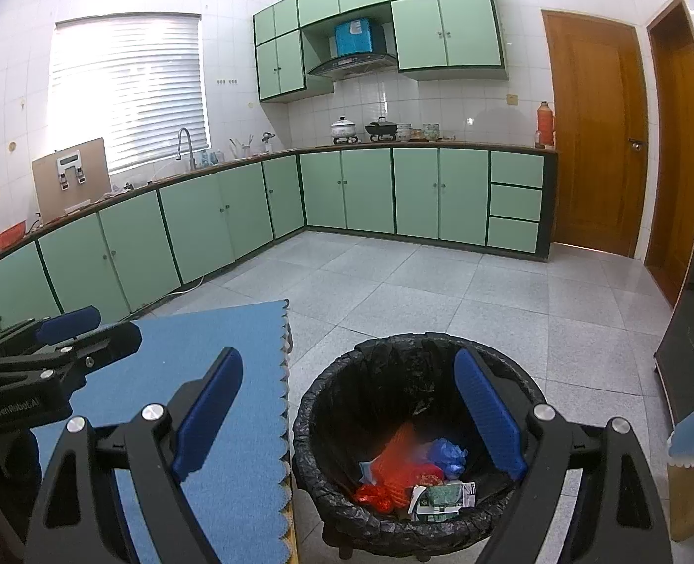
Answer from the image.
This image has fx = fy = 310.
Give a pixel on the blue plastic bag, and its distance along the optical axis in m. <450, 455>, 0.43 metres
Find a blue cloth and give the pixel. <259, 410>
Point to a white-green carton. <440, 497>
